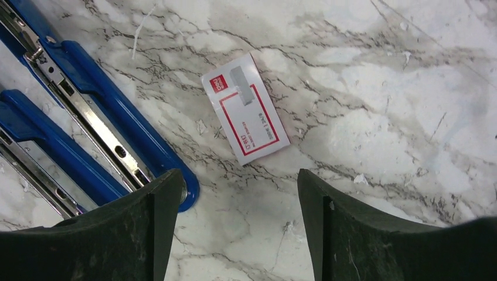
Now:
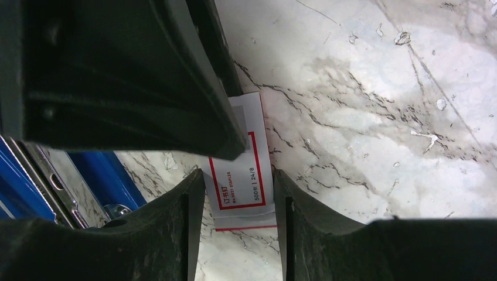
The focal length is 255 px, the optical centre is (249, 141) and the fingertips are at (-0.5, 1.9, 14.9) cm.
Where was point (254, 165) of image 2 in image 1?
[261, 110]
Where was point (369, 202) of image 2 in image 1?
[371, 121]
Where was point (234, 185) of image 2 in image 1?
[250, 132]
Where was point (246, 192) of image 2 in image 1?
[261, 135]
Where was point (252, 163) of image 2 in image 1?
[259, 110]
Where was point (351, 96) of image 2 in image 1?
[331, 38]
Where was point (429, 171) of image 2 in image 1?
[413, 83]
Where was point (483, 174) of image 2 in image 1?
[459, 74]
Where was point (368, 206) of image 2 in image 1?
[372, 125]
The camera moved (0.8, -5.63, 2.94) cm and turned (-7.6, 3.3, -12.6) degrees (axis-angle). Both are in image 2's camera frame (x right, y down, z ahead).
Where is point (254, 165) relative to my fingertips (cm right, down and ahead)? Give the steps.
In image 1: (261, 110)
Lens distortion: small
With the camera's turn undone = (261, 110) rotated by (7.6, -3.3, 12.6) degrees = (257, 77)
Parallax in y = 77 − 165 = -88 px
Pixels from centre = 77 − 141 = -64 px
Depth = (focal length × move down − pixels from centre × move ahead) / parallax = (255 × (-5.63) − (-64) × 2.94) / (-88) = (-1435.65 − (-188.16)) / (-88) = -1247.49 / (-88) = 14.2 cm
Right of the camera = (x − centre x) × depth / focal length = (254 − 249) × 14.2 / 255 = 0.3 cm
Down from the camera = (y − centre y) × depth / focal length = (165 − 141) × 14.2 / 255 = 1.3 cm
Offset = (right, down, depth) − fingertips = (0.3, 1.3, 14.2) − (-0.5, 1.9, 14.9) = (0.8, -0.6, -0.7) cm
Would closing now pinch that exact spot? yes
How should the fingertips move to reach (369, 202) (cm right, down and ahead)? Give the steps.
In image 1: (371, 121)
Lens distortion: small
With the camera's turn undone = (371, 121) rotated by (7.6, -3.3, 12.6) degrees = (360, 113)
Parallax in y = 113 − 202 = -89 px
Pixels from centre = 113 − 141 = -28 px
Depth = (focal length × move down − pixels from centre × move ahead) / parallax = (255 × (-5.63) − (-28) × 2.94) / (-89) = (-1435.65 − (-82.32)) / (-89) = -1353.33 / (-89) = 15.2 cm
Right of the camera = (x − centre x) × depth / focal length = (369 − 249) × 15.2 / 255 = 7.2 cm
Down from the camera = (y − centre y) × depth / focal length = (202 − 141) × 15.2 / 255 = 3.6 cm
Offset = (right, down, depth) − fingertips = (7.2, 3.6, 15.2) − (-0.5, 1.9, 14.9) = (7.7, 1.7, 0.3) cm
Would closing now pinch that exact spot? no
